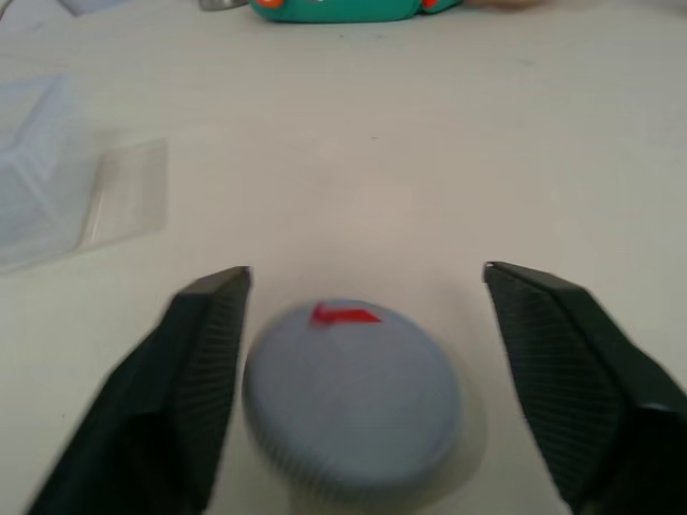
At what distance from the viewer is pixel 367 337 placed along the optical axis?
0.09 m

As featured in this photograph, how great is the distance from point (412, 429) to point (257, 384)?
31mm

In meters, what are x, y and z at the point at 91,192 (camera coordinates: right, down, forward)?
(-0.127, -0.031, 0.215)

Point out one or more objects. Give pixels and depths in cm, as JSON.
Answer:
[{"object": "grey lid", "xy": [352, 396], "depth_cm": 8.0}]

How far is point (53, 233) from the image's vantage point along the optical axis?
18.2 cm

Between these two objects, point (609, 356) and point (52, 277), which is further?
point (52, 277)

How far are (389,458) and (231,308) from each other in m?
0.04

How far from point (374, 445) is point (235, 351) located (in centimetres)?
3.1

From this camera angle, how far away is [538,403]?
0.07 m

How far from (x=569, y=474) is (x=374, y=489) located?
0.03 m

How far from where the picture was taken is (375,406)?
7.8 centimetres

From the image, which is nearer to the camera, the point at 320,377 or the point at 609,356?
the point at 609,356

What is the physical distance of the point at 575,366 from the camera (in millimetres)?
66

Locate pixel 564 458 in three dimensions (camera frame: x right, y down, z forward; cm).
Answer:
(3.7, 3.3, 6.8)

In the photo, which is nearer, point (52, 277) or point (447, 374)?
point (447, 374)

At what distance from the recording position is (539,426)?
74 mm

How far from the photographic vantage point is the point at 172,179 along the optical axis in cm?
22.1

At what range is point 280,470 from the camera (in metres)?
0.08
